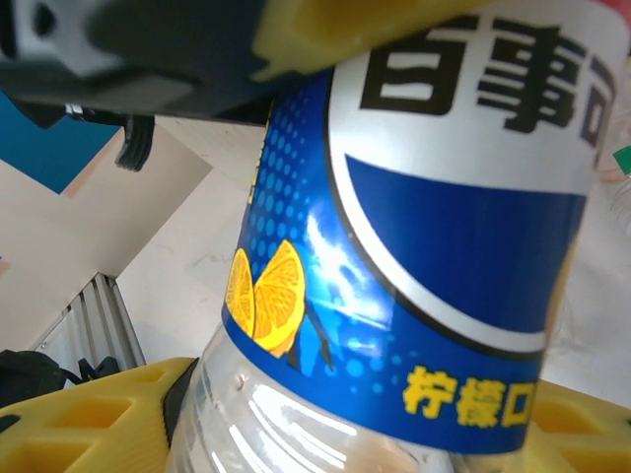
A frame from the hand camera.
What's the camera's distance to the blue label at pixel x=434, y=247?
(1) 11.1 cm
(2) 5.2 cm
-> 2
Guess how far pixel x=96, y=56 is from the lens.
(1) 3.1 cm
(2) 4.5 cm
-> 1
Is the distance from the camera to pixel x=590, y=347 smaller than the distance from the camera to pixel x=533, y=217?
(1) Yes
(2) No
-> 2
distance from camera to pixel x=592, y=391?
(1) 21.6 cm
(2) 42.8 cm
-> 1
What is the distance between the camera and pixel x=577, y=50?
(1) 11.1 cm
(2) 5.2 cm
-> 2
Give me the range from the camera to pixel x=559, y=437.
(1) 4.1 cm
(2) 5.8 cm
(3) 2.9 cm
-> 2
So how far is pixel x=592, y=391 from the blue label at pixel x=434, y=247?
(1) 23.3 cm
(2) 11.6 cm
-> 1
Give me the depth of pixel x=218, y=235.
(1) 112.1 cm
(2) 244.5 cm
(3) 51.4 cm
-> 3
